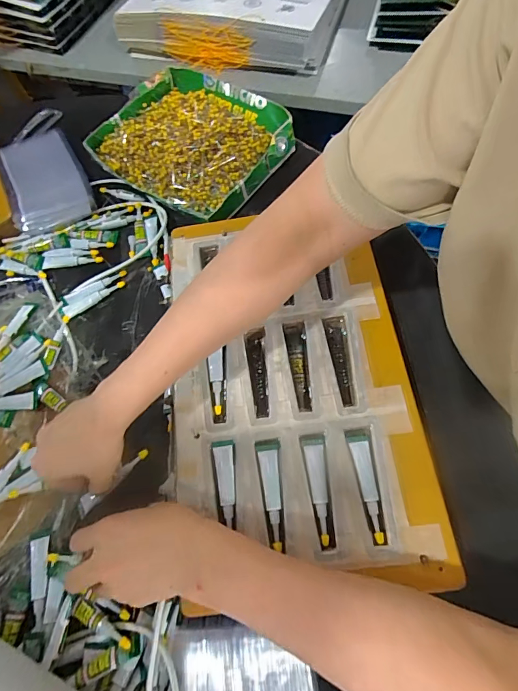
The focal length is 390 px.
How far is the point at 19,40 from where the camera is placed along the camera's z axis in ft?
2.14

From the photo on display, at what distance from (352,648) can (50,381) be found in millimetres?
371

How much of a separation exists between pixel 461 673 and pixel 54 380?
418 mm

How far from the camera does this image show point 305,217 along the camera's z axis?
26.7cm

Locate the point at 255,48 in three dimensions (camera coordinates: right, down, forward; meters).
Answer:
(-0.006, -0.456, 0.550)

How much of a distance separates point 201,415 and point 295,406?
0.296ft

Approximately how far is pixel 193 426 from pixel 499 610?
29.1cm

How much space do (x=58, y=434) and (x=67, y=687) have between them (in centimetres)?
19.3

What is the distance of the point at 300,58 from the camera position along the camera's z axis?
1.786 ft

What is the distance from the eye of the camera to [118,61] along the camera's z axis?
627 mm

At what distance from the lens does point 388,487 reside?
1.148ft

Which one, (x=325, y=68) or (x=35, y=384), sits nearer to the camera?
(x=35, y=384)

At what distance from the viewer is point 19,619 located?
0.37m

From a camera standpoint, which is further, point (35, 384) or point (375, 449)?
point (35, 384)

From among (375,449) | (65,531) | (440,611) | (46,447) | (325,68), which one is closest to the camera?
(440,611)

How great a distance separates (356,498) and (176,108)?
21.84 inches

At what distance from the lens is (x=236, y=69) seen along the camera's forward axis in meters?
0.59

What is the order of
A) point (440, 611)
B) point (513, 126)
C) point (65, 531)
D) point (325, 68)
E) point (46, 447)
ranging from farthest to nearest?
point (325, 68)
point (65, 531)
point (46, 447)
point (440, 611)
point (513, 126)

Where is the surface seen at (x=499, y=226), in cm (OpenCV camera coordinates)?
(14.5, -7.3, 23.3)

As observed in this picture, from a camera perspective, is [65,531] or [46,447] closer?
[46,447]

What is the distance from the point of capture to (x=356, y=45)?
0.58m

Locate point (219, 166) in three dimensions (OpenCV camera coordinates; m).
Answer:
(-0.057, -0.252, 0.517)

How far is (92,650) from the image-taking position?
0.35m
